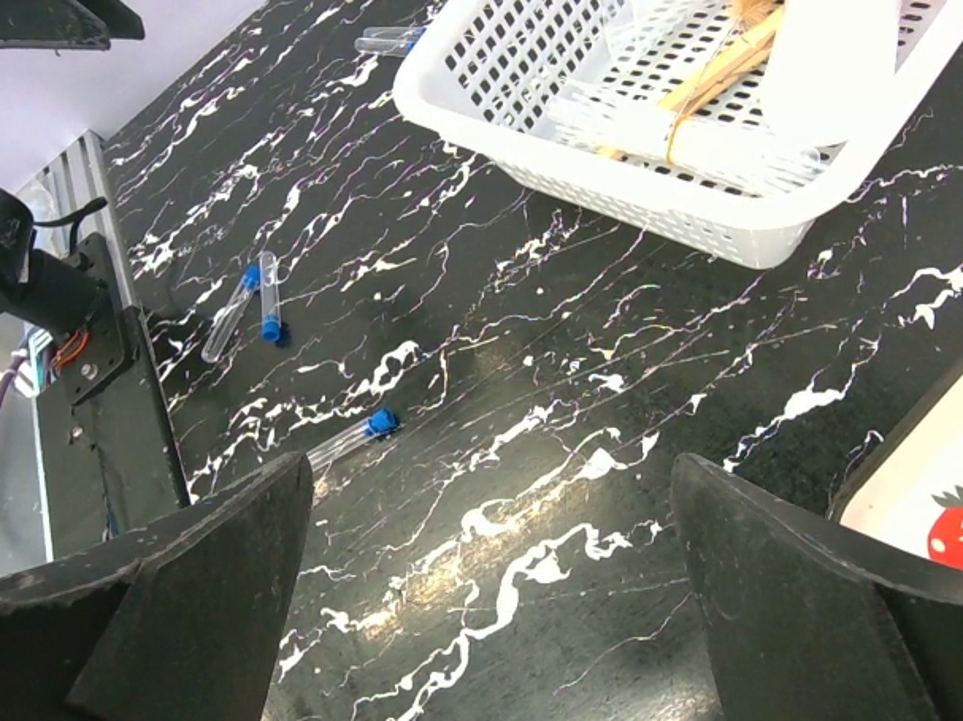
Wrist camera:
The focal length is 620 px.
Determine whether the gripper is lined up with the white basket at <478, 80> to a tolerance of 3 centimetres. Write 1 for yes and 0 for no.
0

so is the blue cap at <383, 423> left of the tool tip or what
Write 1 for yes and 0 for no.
1

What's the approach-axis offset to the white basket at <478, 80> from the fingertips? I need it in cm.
31.8

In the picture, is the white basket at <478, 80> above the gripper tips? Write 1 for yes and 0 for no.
1

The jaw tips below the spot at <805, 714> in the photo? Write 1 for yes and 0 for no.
0

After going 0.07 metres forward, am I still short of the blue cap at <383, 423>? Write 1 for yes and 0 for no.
1

